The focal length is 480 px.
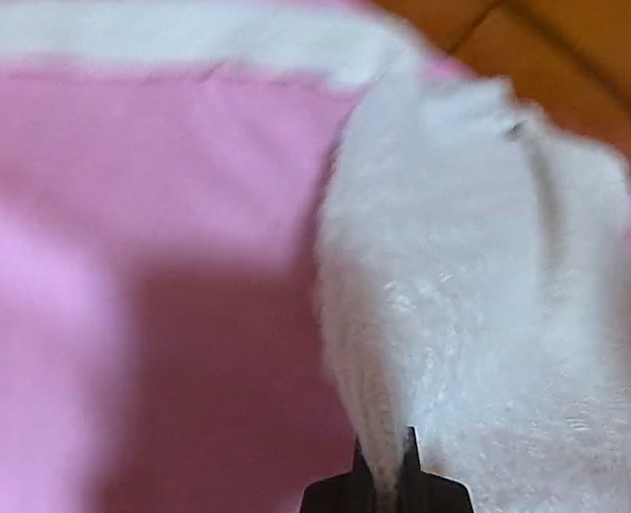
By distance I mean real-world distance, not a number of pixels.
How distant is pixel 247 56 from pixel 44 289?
23.4cm

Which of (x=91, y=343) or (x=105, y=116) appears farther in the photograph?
(x=105, y=116)

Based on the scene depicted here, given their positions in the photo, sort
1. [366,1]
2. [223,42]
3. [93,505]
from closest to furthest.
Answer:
1. [93,505]
2. [223,42]
3. [366,1]

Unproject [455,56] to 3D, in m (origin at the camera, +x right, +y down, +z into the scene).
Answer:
(0.178, -0.275, 0.585)

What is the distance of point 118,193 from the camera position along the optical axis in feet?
0.783

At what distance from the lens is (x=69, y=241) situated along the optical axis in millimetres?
209

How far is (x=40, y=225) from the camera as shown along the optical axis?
8.11 inches

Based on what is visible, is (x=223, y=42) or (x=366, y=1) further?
(x=366, y=1)

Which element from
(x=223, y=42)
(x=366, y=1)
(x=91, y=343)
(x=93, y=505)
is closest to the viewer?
(x=93, y=505)

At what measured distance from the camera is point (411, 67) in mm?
423

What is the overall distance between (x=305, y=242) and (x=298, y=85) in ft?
0.526

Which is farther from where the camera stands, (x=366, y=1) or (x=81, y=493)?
(x=366, y=1)

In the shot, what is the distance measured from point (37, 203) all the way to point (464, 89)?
0.390 m

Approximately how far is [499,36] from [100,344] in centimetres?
59.3

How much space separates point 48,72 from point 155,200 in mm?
130

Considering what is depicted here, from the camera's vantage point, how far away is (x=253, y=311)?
235 mm

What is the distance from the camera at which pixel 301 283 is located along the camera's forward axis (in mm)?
259

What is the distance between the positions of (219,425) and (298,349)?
0.058 m

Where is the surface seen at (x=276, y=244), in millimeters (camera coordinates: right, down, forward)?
(-22, -7, 267)

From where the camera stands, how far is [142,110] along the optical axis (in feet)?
0.925

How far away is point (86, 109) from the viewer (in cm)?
26.0

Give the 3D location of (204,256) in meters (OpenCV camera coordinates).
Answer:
(-0.057, -0.001, 0.241)

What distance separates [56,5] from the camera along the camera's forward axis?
0.280 meters
